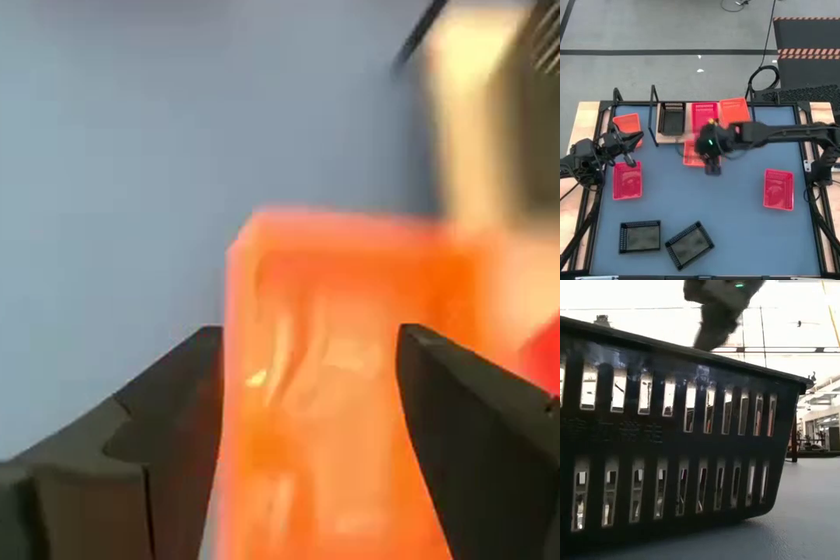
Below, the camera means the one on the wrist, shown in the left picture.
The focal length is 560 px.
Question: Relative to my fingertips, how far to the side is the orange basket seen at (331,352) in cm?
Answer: right 2.6

